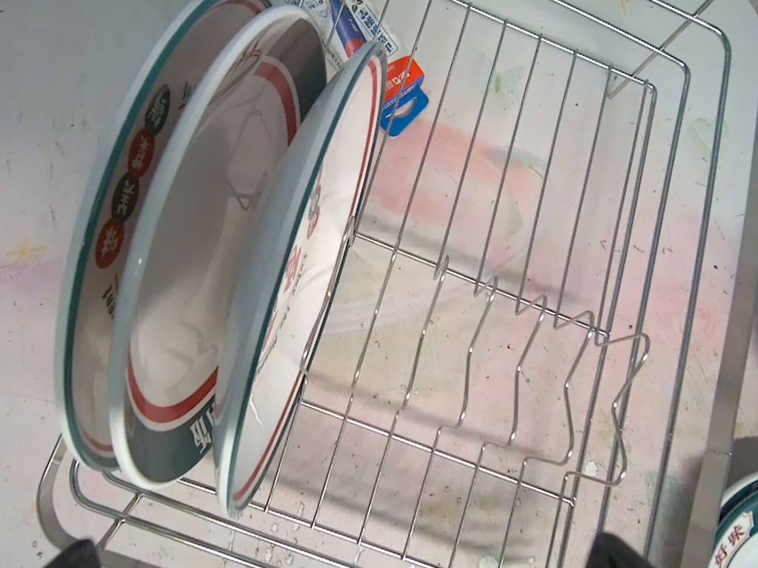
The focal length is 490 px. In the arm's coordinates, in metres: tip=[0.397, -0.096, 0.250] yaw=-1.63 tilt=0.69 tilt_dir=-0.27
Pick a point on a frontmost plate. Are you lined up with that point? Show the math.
Frontmost plate: pixel (297, 212)
Where the gripper would land, going straight down: (277, 445)
Error right in the image ≈ -0.005 m (as if seen from straight overhead; perspective puts the point's pixel right of the landing spot)
Error up in the image ≈ 0.074 m
Image right, in the arm's axes = (cos(yaw), sin(yaw)) = (cos(-1.63), sin(-1.63)) = (-0.059, -0.998)
Image up, in the arm's axes = (-sin(yaw), cos(yaw)) = (0.998, -0.059)
Move = error right · image right + error up · image up = -0.005 · (-0.059, -0.998) + 0.074 · (0.998, -0.059) = (0.074, 0.001) m
Target = tip + move = (0.397, -0.096) + (0.074, 0.001) = (0.471, -0.095) m
Length of the move = √(0.074² + 0.001²) = 0.074 m
Lined up (within 0.02 m)? 0.074 ≥ 0.02, so no
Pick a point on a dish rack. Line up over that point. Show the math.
Dish rack: pixel (434, 502)
Where the gripper would land, going straight down: (277, 445)
Error right in the image ≈ 0.110 m
Error up in the image ≈ -0.043 m
Image right, in the arm's axes = (cos(yaw), sin(yaw)) = (cos(-1.63), sin(-1.63)) = (-0.059, -0.998)
Image up, in the arm's axes = (-sin(yaw), cos(yaw)) = (0.998, -0.059)
Move = error right · image right + error up · image up = 0.110 · (-0.059, -0.998) + (-0.043) · (0.998, -0.059) = (-0.049, -0.107) m
Target = tip + move = (0.397, -0.096) + (-0.049, -0.107) = (0.348, -0.203) m
Length of the move = √((-0.049)² + (-0.107)²) = 0.118 m
Lined up to begin with (within 0.02 m)? 0.118 ≥ 0.02, so no
